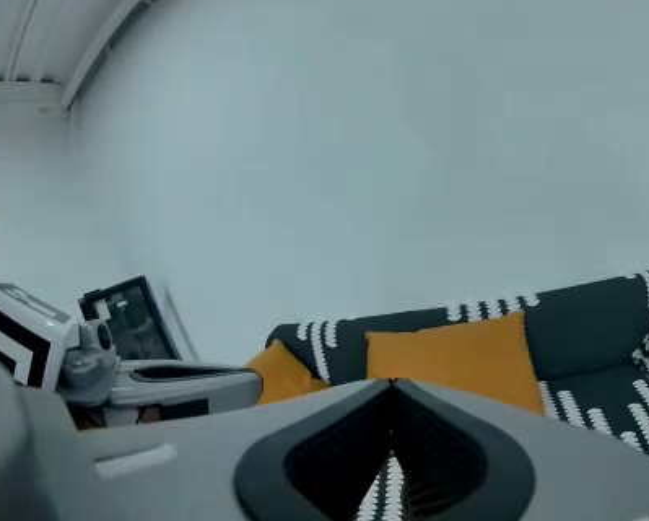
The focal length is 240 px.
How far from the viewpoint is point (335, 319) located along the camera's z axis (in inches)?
37.69

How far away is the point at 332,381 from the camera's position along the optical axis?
2.948 feet

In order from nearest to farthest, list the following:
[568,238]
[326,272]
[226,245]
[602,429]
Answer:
[602,429] < [568,238] < [326,272] < [226,245]

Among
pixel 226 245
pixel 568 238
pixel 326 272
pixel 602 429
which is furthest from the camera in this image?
pixel 226 245

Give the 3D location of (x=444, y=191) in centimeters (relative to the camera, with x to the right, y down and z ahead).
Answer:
(36.0, -22.1, 68.0)

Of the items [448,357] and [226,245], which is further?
[226,245]

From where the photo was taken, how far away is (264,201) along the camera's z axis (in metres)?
0.98

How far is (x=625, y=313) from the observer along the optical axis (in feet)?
1.30

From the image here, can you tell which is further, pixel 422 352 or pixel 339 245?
pixel 339 245

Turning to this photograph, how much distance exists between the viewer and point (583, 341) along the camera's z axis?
0.47m

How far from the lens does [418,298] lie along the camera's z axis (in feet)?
2.62

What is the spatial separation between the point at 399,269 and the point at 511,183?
463 mm

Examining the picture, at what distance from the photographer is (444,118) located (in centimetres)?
62.6

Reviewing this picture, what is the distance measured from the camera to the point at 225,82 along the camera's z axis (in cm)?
93.6

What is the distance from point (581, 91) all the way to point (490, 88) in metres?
0.31

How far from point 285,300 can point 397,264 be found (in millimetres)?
504

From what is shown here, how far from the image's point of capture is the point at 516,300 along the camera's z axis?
0.62 meters

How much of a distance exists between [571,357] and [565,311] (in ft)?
0.53

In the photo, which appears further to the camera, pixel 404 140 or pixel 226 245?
pixel 226 245

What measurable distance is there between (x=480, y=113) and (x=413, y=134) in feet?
0.71

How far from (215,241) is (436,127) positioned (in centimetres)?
102.2

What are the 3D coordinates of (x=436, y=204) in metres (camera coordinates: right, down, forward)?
(0.342, -0.181, 0.701)

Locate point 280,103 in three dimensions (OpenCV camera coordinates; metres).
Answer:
(-0.186, -0.570, 0.851)
